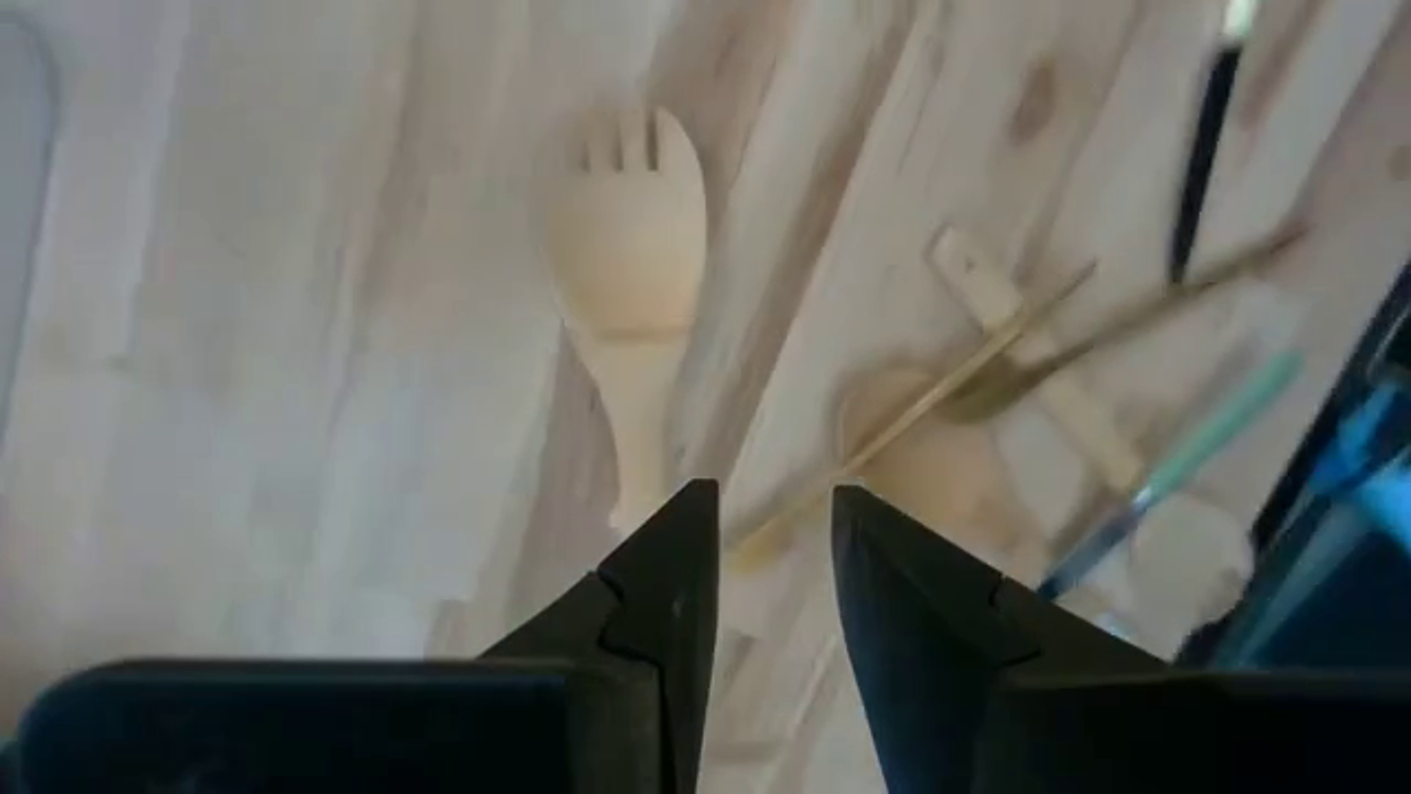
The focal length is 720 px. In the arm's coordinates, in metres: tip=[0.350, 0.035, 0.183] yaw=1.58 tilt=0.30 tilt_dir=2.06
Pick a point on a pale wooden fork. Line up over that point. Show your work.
Pale wooden fork: at (633, 239)
Spot straight below the gripper: (618, 359)
Gap right in the image ~ 0.006 m
Gap up in the image ~ 0.045 m
Image right, in the arm's axes = (cos(yaw), sin(yaw)) = (cos(1.58), sin(1.58)) = (-0.009, 1.000)
Image up, in the arm's axes = (-sin(yaw), cos(yaw)) = (-1.000, -0.009)
Move = gap right * image right + gap up * image up = 0.006 * (-0.009, 1.000) + 0.045 * (-1.000, -0.009) = (-0.045, 0.006) m
Target = tip + move = (0.350, 0.035) + (-0.045, 0.006) = (0.305, 0.041) m
Distance to move = sqrt((-0.045)**2 + 0.006**2) = 0.045 m
Lined up already (within 0.02 m)? 0.045 >= 0.02, so no
